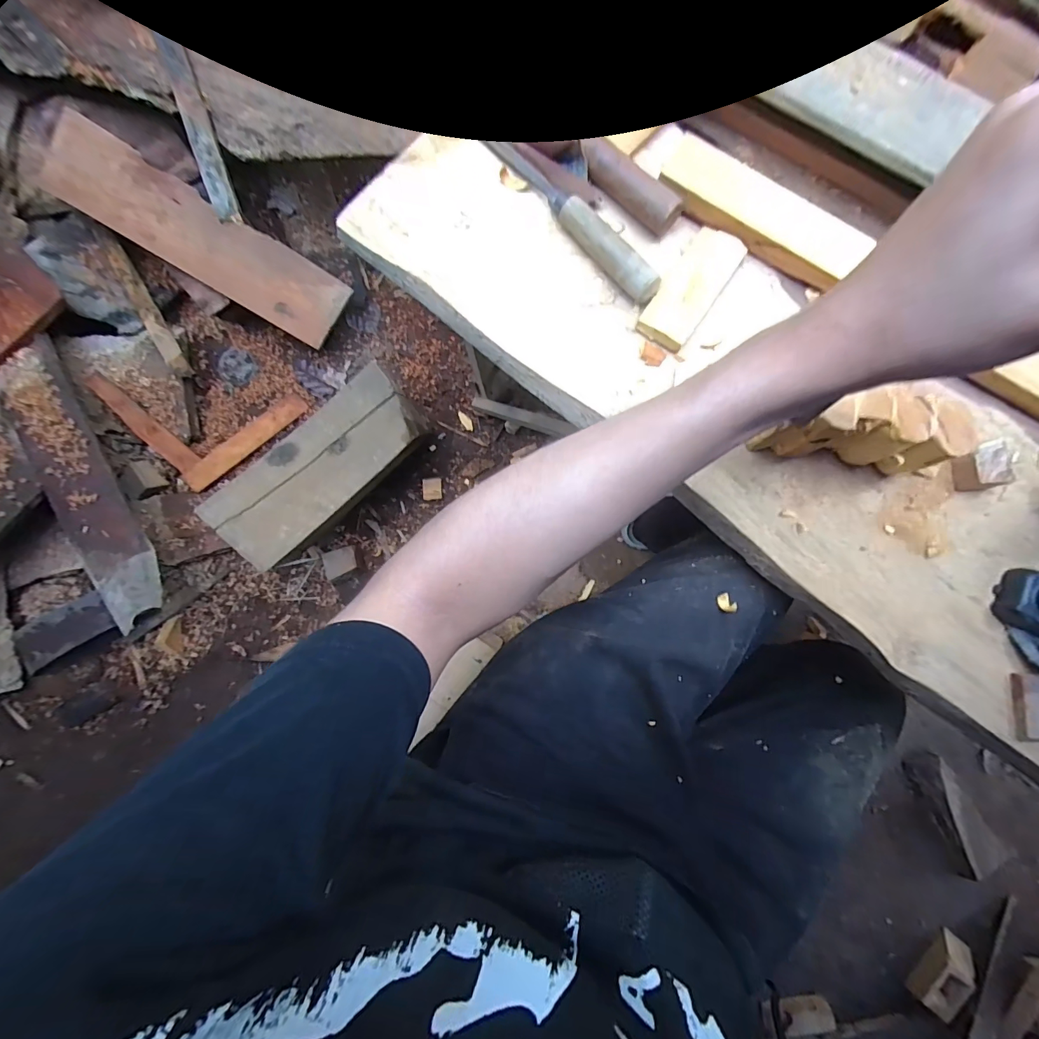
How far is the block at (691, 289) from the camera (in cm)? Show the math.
Edges: (729, 234), (653, 342)
Real span: about 12.3 cm
Apparent span = sqrt((729 - 653)^2 + (342 - 234)^2) = 132 px
Focal length: about 440 px
Depth = focal length * real span / apparent span = 440 * 12.3 / 132 = 41.0 cm
